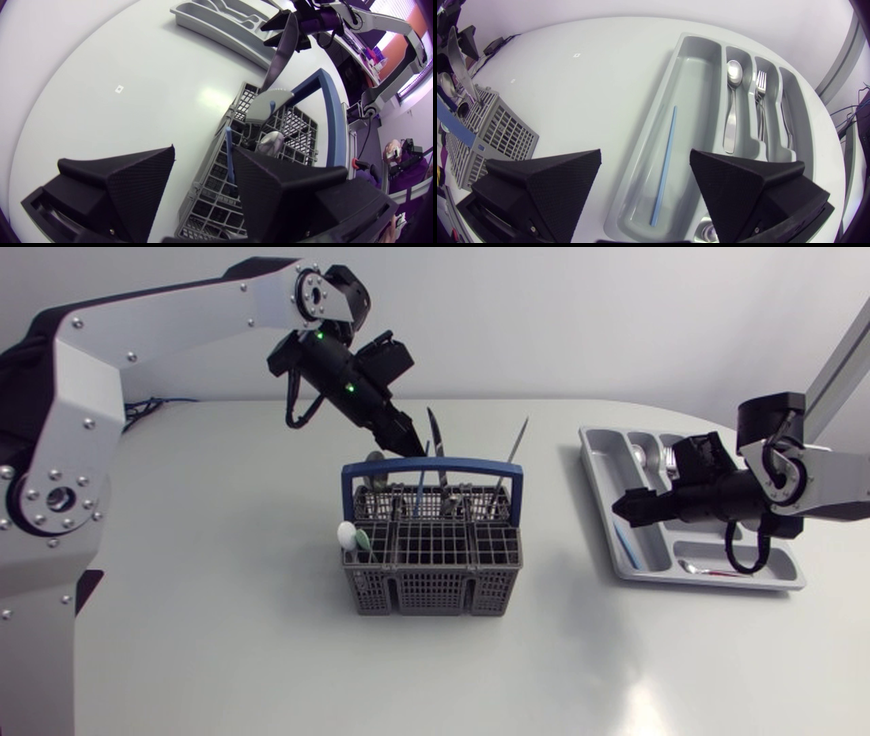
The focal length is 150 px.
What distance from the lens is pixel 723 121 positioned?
0.558 ft

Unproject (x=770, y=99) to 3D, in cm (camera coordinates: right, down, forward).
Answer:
(24.0, -2.8, 22.9)

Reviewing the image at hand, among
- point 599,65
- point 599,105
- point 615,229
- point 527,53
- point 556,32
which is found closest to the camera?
point 615,229

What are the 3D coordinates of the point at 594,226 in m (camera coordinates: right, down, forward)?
(-0.067, 0.145, 0.148)

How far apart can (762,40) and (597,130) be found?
2.064 feet

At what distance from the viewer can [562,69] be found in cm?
32.4

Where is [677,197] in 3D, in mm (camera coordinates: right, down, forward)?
(36, 103, 168)

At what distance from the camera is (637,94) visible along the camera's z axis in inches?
10.43

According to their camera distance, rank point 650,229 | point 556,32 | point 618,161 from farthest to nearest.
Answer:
1. point 556,32
2. point 618,161
3. point 650,229

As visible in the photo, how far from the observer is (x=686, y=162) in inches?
7.60

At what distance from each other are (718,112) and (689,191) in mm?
103

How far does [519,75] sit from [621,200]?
46.5 centimetres

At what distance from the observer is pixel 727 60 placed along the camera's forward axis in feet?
0.891

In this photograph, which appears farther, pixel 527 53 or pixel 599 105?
pixel 527 53

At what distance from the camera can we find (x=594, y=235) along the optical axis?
141 mm

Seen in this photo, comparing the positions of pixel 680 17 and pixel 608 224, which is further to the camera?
pixel 680 17

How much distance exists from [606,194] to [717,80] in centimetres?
23.7

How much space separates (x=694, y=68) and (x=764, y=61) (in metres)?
0.159

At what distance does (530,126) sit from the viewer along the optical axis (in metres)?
0.236

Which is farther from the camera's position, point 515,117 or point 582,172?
point 515,117

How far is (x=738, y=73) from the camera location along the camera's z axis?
0.262 meters

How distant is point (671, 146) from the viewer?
20.6 centimetres

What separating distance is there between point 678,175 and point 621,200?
8.1 cm
